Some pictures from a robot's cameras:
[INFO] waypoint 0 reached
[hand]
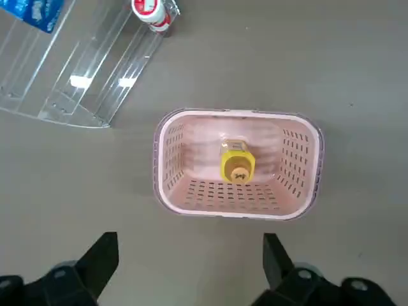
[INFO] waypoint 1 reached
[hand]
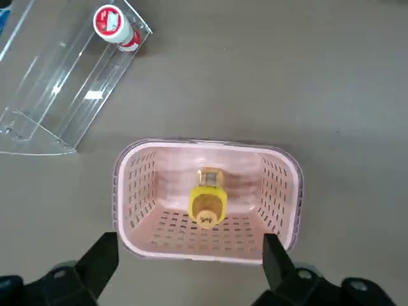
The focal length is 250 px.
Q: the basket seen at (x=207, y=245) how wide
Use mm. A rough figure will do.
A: Maybe 202 millimeters.
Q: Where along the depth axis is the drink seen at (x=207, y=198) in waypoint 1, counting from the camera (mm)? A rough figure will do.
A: Approximately 377 millimeters.
